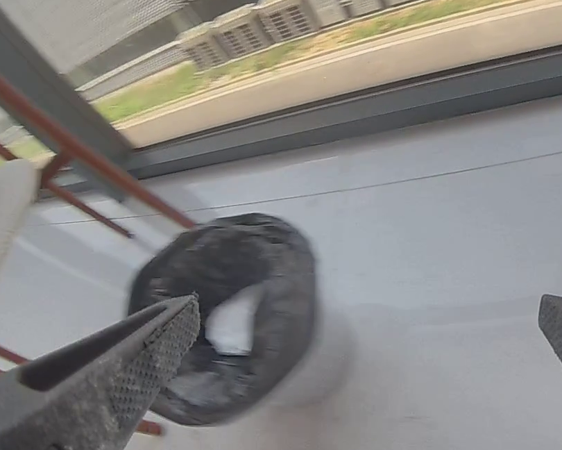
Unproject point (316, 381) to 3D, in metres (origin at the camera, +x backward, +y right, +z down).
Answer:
(-0.593, 0.050, 0.257)

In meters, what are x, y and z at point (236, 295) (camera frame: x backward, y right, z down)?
(-0.568, -0.069, 0.107)

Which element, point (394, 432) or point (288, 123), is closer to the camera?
point (394, 432)

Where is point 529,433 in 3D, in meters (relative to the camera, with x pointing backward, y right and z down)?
(-0.392, 0.303, 0.300)

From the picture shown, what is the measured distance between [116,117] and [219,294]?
2.541ft

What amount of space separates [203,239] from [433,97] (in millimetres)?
509

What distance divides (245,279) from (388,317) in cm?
23.6

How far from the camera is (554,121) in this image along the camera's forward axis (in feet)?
1.734

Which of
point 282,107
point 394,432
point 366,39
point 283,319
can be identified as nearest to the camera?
point 283,319

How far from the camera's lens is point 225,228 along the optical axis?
19.61 inches

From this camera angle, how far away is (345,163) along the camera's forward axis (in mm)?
768

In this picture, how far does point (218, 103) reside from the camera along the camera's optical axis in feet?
2.963

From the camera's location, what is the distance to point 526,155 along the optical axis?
0.541m

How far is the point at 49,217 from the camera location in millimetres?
1467

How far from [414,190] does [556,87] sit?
35.0 centimetres

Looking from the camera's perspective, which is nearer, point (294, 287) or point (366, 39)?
point (294, 287)

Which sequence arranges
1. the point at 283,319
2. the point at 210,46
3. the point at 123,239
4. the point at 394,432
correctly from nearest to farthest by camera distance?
the point at 283,319 < the point at 394,432 < the point at 210,46 < the point at 123,239

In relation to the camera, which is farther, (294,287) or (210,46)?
(210,46)

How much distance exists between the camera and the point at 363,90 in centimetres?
75.5

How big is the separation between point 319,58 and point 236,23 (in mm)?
191

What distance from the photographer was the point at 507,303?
475 mm

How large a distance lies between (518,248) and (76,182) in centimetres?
147.9

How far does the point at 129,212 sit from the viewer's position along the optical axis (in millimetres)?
1134
